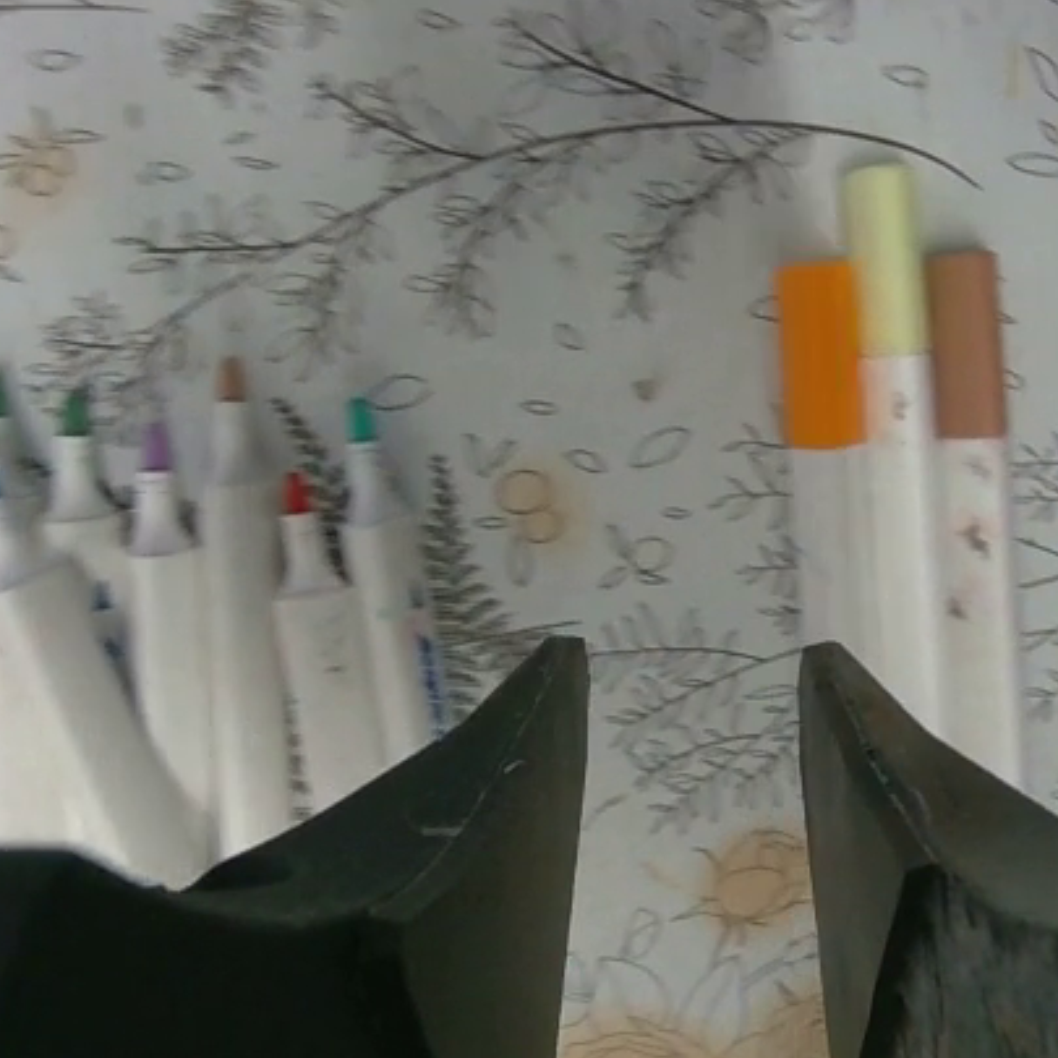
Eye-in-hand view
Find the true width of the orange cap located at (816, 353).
Maybe 1.4 centimetres.
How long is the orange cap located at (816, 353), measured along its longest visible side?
3.0 centimetres end to end.
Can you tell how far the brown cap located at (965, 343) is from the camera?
Roughly 18.7 centimetres.
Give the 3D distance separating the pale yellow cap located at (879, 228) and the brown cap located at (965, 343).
About 2.4 centimetres, straight-line.
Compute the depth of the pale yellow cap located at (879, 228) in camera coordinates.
Its depth is about 18.3 centimetres.
